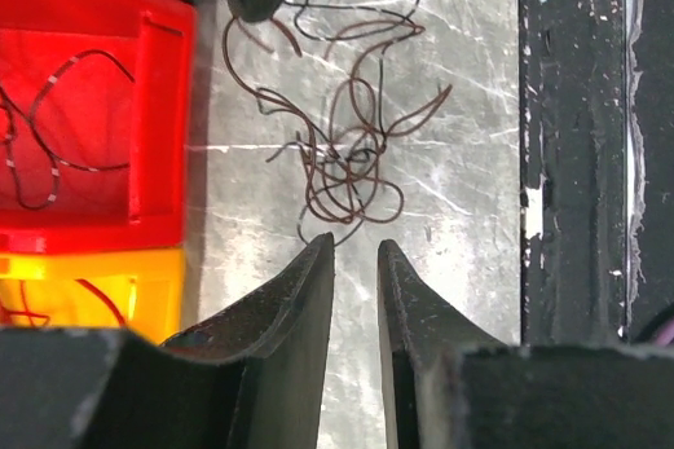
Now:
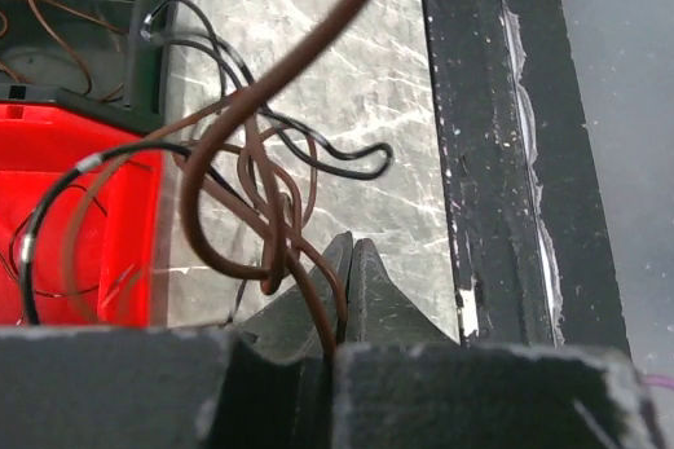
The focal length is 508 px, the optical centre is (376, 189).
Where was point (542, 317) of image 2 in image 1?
[618, 224]
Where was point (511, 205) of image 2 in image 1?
[599, 93]
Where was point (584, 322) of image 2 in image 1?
[666, 234]
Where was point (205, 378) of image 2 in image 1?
on the gripper
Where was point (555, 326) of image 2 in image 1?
[631, 236]
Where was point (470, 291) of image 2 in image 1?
[537, 190]
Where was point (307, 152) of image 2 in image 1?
[361, 18]
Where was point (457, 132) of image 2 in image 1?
[543, 0]
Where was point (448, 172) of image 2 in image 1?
[527, 50]
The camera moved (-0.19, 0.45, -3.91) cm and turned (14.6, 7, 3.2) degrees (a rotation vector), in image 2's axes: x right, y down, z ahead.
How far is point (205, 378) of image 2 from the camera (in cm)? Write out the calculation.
Same point in image 1: it moves with the camera, so can't triangulate
Estimated depth ≈ 3.3 cm
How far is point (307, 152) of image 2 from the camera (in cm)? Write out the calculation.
Same point in image 1: (361, 18)
Lens distortion: small
Corrected for the turn = (361, 18) rotated by (-14.6, -7, -3.2) degrees = (295, 155)
Disparity in x = 295 - 307 = -12 px
Pixels from centre = 295 - 376 = -81 px
Depth = (focal length * move right - pixels from centre * move ahead) / disparity = (508 * (-0.19) - (-81) * (-3.91)) / (-12) = (-96.52 - 316.71) / (-12) = -413.23 / (-12) = 34.4 cm
